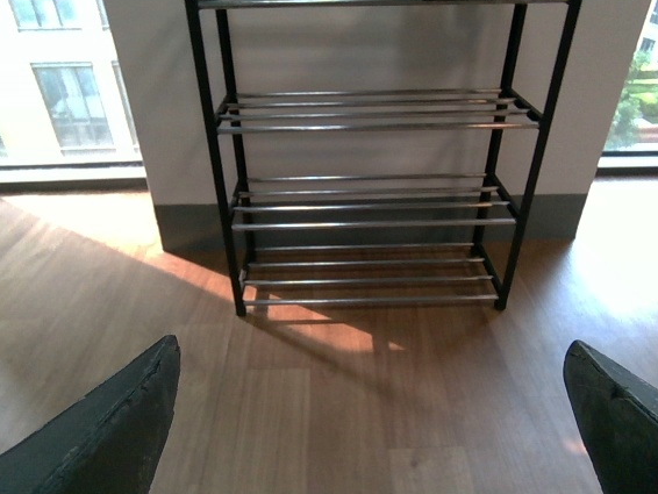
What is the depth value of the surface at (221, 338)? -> roughly 31.7 inches
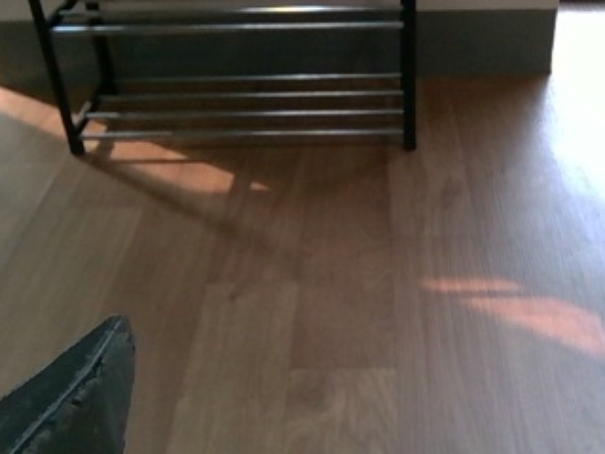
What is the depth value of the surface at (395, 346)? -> roughly 31.0 inches
